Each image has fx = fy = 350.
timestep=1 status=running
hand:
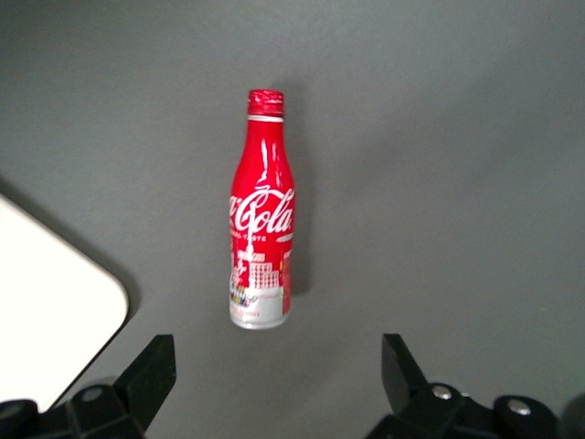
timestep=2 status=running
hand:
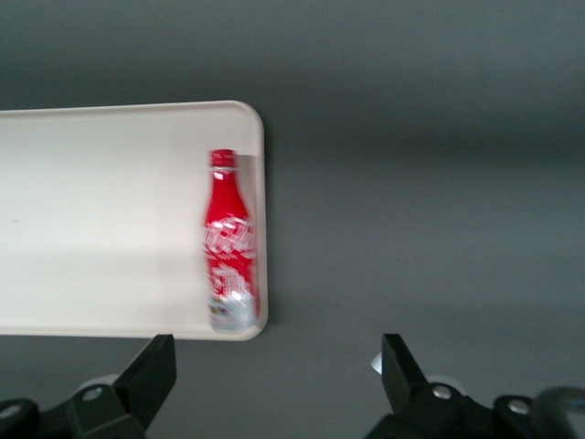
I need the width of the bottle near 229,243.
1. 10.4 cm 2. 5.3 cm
2

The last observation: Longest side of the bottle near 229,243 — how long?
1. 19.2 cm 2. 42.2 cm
1

